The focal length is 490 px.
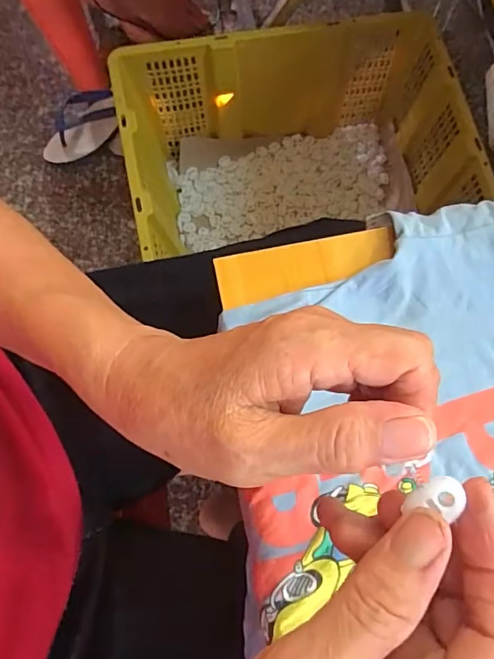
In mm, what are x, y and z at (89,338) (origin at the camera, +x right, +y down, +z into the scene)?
(-65, 3, 218)

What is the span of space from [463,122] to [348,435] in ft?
2.169

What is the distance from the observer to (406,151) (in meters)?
0.792

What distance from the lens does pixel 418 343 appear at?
0.164 meters

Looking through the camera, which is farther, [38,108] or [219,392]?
[38,108]

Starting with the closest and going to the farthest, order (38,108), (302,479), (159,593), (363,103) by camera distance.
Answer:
(302,479) → (159,593) → (363,103) → (38,108)

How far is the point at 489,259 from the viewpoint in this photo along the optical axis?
0.967ft

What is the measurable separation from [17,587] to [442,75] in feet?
2.567

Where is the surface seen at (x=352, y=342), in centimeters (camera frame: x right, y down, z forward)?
(3.7, 0.4, 16.5)

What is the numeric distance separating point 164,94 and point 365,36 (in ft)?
1.025

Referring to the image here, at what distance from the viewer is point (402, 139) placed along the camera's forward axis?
80.8cm

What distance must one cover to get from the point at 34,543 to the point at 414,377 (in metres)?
0.276

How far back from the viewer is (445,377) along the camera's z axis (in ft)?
0.932

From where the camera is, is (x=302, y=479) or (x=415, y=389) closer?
(x=415, y=389)

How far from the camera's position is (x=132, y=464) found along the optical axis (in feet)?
1.394

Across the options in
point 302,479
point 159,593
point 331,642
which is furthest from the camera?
point 159,593

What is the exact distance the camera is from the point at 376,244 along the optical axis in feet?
1.015

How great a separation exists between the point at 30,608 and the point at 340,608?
0.236 meters

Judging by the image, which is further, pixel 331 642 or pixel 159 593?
pixel 159 593

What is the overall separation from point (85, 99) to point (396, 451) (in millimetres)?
933

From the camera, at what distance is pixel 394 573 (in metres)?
0.153

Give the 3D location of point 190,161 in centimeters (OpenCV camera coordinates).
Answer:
(-10.0, -31.2, 91.5)

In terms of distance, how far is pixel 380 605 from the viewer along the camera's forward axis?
0.147 m
